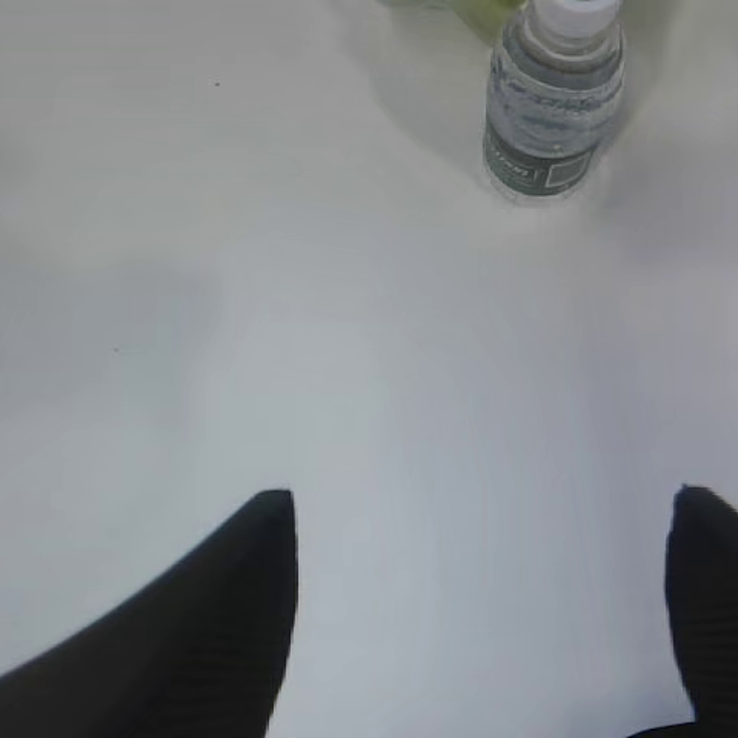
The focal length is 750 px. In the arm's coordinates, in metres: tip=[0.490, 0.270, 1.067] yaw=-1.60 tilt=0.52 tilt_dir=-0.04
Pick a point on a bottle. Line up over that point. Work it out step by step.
Bottle: pixel (555, 65)
Going straight down, the gripper lands at: (470, 485)
Offset right in the picture ≈ 0.030 m
Offset up in the picture ≈ 0.167 m
Picture right, in the arm's axes = (cos(yaw), sin(yaw)) = (cos(-1.60), sin(-1.60)) = (-0.029, -1.000)
Picture up, in the arm's axes = (-sin(yaw), cos(yaw)) = (1.000, -0.029)
Move = offset right * picture right + offset up * picture up = 0.030 * (-0.029, -1.000) + 0.167 * (1.000, -0.029) = (0.166, -0.035) m
Goal = tip + move = (0.490, 0.270) + (0.166, -0.035) = (0.656, 0.235) m
Length of the move = sqrt(0.166^2 + (-0.035)^2) = 0.170 m
Already lined up (within 0.02 m)? 0.170 >= 0.02, so no
